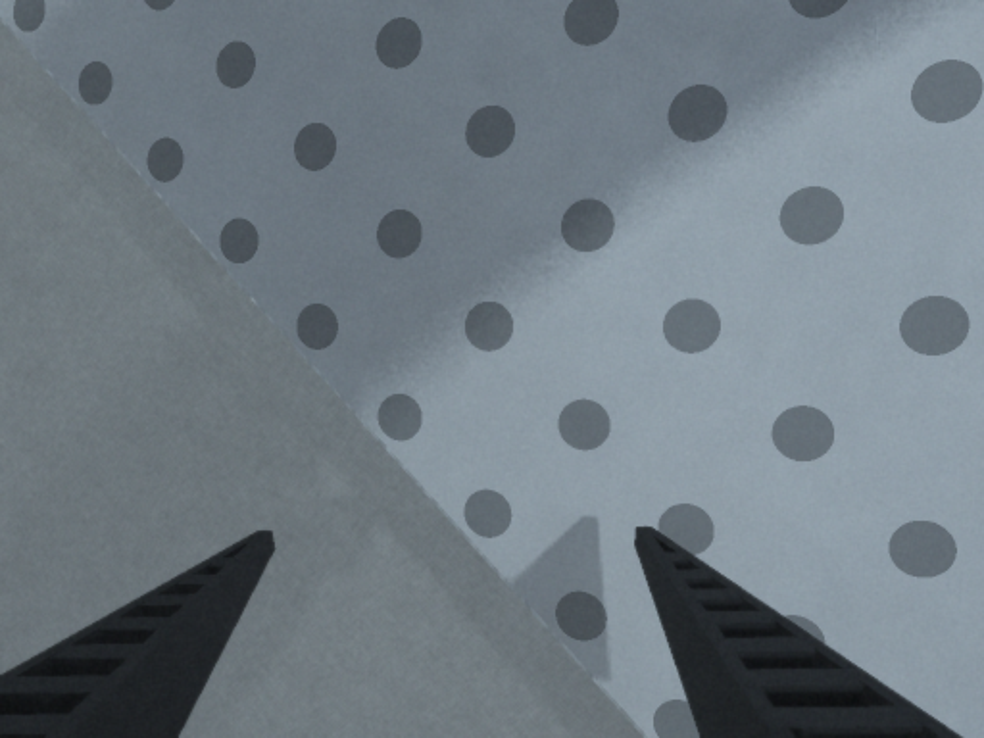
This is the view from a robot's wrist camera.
Check which is nearer my gripper tips — the spot at [794, 481] or the spot at [648, 506]. spot at [648, 506]
How far are the fingers' ends from the spot at [877, 266] (centimeters)? Roughly is fine. Number only. 12
